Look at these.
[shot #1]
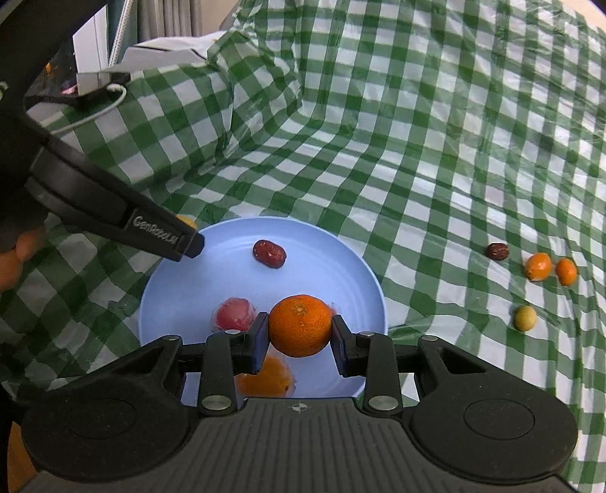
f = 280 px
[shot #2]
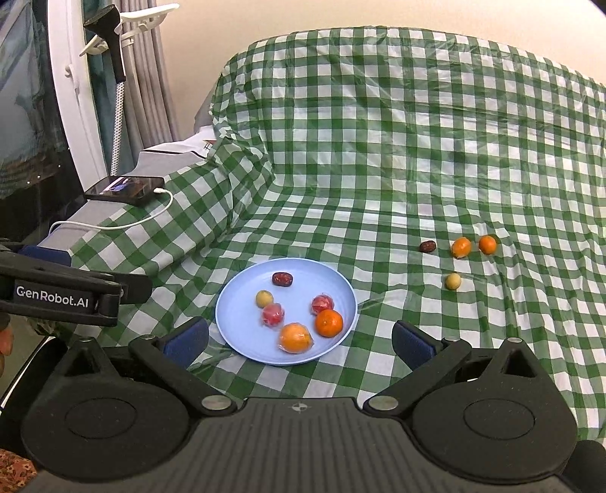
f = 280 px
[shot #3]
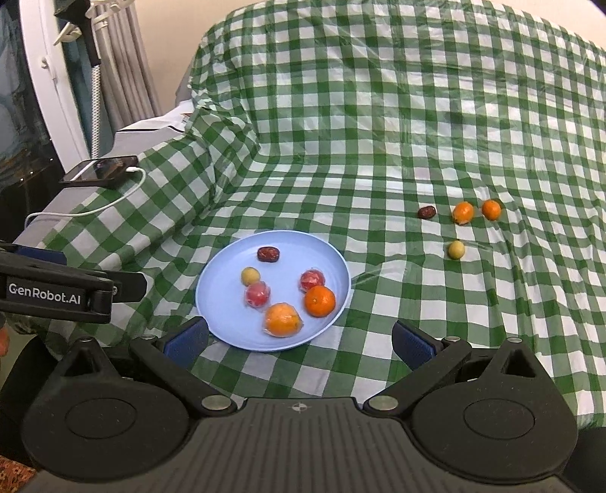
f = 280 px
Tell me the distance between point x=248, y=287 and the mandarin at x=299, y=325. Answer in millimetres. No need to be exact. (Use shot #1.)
Roughly 127 mm.
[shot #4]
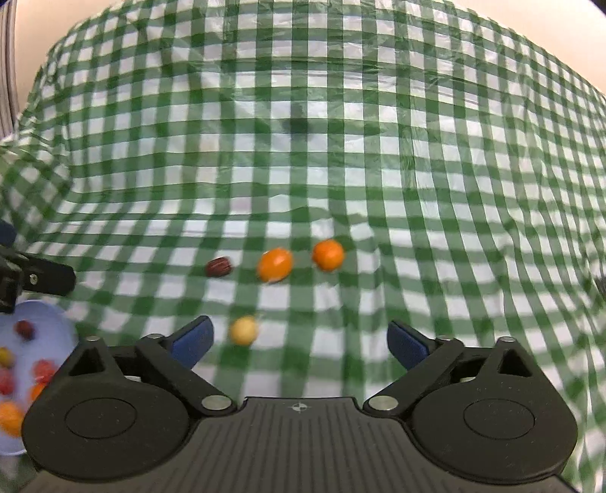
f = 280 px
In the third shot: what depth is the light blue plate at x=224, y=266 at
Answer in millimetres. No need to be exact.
I'd estimate 393 mm.
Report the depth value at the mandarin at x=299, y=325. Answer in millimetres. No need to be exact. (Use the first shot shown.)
Estimated at 128 mm.
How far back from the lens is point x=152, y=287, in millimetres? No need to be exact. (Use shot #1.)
The depth is 211 mm.
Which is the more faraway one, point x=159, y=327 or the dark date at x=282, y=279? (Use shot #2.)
It's the dark date at x=282, y=279.
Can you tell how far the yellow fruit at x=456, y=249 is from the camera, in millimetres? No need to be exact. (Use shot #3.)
Approximately 365 mm.
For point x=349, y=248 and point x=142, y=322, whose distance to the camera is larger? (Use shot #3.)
That's point x=349, y=248.
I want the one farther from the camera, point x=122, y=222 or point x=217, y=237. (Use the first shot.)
I'd go with point x=217, y=237.
